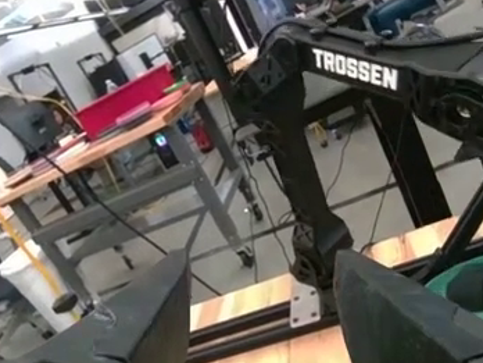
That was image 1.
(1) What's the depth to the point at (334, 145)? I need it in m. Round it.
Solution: ~3.7 meters.
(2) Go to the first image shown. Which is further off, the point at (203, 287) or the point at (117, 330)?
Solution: The point at (203, 287).
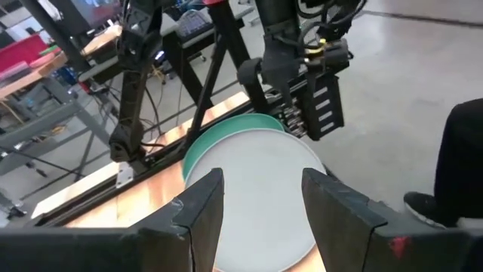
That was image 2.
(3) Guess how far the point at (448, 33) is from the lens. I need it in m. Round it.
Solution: ~1.9 meters.
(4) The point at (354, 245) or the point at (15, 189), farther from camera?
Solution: The point at (15, 189).
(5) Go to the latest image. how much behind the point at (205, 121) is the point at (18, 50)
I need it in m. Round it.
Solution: ~1.2 meters.
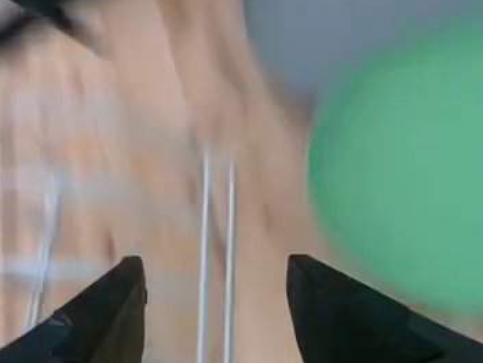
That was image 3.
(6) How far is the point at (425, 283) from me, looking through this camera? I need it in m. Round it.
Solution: ~0.4 meters.
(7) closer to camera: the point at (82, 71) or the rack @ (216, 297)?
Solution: The rack @ (216, 297).
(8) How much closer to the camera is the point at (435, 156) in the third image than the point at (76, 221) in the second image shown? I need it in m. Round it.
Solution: 0.2 meters.
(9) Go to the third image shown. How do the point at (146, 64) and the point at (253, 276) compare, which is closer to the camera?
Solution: The point at (253, 276).
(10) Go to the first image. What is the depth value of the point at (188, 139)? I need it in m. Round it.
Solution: ~2.5 meters.
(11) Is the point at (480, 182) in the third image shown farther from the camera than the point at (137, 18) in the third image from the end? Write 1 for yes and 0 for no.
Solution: 0
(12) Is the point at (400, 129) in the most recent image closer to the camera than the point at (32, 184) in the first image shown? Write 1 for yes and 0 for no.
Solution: 1
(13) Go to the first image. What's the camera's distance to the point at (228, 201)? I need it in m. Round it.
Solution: ~2.6 meters.
